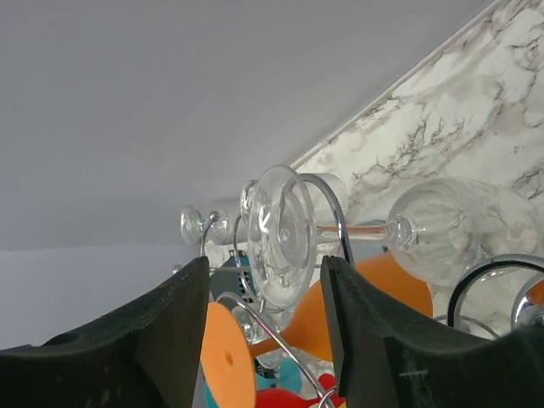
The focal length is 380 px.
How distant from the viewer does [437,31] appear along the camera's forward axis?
18.76 inches

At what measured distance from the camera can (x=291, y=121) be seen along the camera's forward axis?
629 mm

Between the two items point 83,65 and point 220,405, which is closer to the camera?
point 220,405

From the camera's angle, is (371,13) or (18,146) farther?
(18,146)

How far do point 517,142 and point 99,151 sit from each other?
0.594m

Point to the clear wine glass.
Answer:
[447, 237]

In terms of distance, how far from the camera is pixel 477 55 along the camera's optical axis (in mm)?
448

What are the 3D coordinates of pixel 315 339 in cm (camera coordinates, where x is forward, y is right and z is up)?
(26.5, 3.1, -9.7)

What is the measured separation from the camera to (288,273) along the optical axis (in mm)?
185

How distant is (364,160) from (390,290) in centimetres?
34.2

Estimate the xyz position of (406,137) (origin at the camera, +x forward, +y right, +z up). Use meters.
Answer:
(0.532, 0.192, 0.095)

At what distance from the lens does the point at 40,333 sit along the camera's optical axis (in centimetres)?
89.6

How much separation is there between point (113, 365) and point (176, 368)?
0.127ft

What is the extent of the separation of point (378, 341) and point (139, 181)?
734 millimetres

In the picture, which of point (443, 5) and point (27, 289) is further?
point (27, 289)

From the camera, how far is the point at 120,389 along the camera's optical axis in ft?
0.218

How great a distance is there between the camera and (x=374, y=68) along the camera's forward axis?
53.3 cm

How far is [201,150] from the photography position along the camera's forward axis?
0.676m
